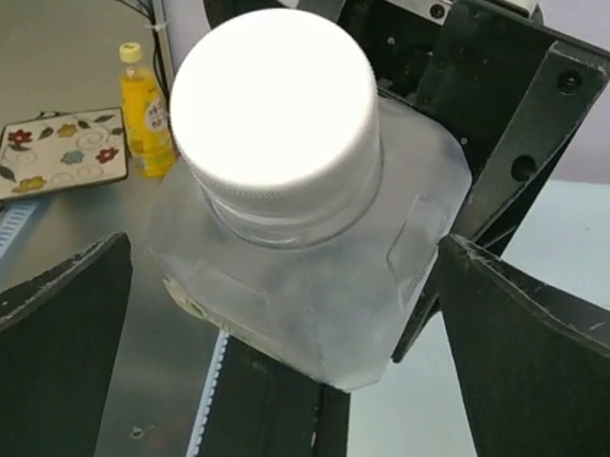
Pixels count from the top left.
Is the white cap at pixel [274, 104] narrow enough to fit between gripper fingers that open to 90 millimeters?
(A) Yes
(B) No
A
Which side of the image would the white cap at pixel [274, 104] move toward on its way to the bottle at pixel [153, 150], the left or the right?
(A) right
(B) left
B
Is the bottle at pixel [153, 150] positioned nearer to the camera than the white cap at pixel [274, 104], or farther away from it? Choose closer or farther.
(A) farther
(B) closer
A
